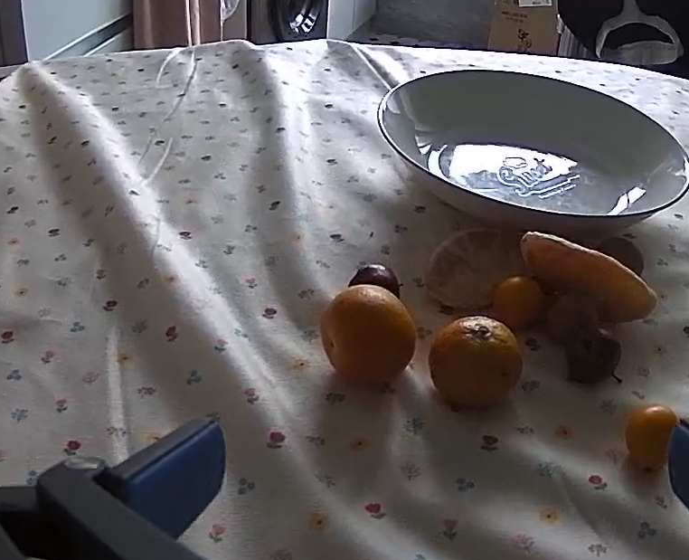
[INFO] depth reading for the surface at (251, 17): 67.5 in
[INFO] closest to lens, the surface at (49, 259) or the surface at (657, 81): The surface at (49, 259)
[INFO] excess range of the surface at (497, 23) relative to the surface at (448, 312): 82.6 in
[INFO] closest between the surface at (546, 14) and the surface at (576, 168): The surface at (576, 168)
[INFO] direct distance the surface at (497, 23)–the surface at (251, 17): 44.8 in
